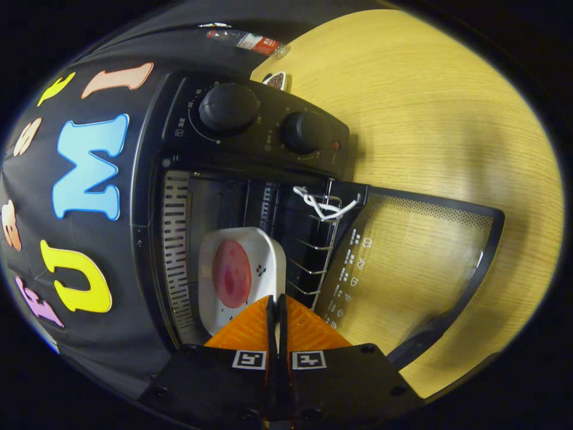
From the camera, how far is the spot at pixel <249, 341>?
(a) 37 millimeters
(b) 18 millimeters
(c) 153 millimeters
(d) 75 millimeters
(d)
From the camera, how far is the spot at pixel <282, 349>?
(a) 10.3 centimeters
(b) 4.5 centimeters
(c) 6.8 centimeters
(c)
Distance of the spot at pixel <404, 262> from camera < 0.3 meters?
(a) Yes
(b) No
(a)
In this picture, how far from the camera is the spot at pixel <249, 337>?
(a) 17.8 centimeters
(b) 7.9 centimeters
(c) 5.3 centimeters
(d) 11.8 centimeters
(b)
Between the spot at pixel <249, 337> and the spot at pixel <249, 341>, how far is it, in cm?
0.4 centimeters.
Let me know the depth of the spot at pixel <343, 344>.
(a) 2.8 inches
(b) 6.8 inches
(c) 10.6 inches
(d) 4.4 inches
(a)
